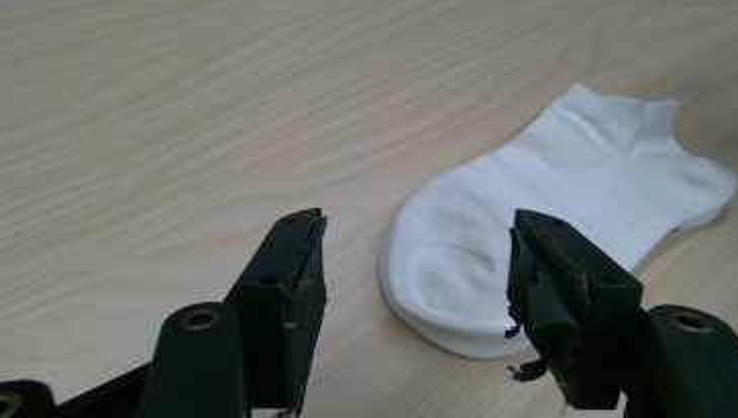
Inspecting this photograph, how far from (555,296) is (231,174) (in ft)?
0.507

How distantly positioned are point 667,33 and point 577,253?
33.2cm

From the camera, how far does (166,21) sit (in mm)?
262

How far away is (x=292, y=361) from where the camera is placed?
74 millimetres

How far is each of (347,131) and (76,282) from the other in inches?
5.11

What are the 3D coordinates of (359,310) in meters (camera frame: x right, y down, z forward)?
(-0.003, 0.038, 0.164)

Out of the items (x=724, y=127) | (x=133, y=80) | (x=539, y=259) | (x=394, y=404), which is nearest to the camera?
(x=539, y=259)

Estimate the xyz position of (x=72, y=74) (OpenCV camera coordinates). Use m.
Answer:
(-0.149, -0.067, 0.227)

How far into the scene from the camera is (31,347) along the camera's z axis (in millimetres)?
145

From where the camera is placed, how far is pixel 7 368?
14.0 cm

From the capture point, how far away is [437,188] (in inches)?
7.43

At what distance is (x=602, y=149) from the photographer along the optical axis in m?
0.222

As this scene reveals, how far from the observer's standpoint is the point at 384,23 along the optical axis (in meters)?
0.286

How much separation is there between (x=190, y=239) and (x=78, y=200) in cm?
5.0

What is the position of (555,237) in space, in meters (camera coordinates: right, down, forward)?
(0.037, 0.006, 0.086)

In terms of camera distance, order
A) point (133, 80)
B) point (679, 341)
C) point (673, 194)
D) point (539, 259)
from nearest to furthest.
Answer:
point (679, 341) < point (539, 259) < point (673, 194) < point (133, 80)

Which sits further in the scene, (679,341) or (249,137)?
(249,137)

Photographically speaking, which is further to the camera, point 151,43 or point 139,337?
point 151,43

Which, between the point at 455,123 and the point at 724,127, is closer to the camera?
the point at 455,123

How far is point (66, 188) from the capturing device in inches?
7.26

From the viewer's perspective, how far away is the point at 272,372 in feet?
0.242

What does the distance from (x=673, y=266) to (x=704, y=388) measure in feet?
0.543

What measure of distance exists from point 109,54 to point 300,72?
10.1 cm
